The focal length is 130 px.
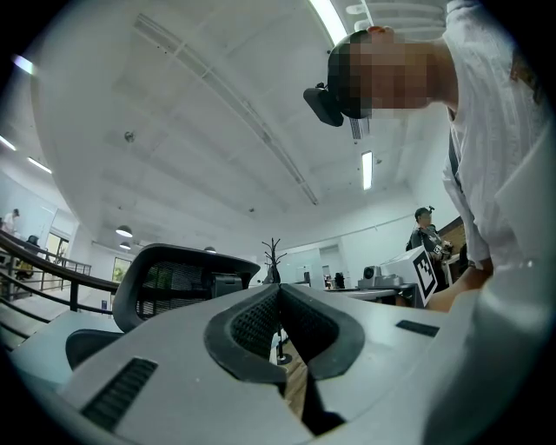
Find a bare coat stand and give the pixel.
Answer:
[274,261]

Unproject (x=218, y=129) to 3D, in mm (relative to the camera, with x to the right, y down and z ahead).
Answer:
(-1205, -1841, 2201)

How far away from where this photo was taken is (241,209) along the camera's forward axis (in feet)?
15.670

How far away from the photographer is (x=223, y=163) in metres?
2.971

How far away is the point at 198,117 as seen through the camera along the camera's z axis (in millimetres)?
1889

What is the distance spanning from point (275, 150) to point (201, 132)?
1618mm

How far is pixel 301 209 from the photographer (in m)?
4.827

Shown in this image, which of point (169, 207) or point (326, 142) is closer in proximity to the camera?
point (326, 142)

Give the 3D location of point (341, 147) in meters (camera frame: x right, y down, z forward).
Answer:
(1.469, -1.709, 2.630)

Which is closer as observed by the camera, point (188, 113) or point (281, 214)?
point (188, 113)

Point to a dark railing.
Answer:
(52, 274)

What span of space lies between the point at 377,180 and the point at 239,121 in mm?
4104

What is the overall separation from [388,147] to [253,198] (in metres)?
4.126

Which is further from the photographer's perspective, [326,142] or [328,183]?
[328,183]

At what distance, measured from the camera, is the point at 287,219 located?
496.7 cm

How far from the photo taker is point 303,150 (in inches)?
108.63

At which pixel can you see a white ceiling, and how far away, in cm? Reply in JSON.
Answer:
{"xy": [200, 130], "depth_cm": 213.1}

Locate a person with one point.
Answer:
[426, 235]

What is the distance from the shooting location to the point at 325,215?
171.93 inches

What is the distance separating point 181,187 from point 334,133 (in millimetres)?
4282

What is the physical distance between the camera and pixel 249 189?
3908 millimetres
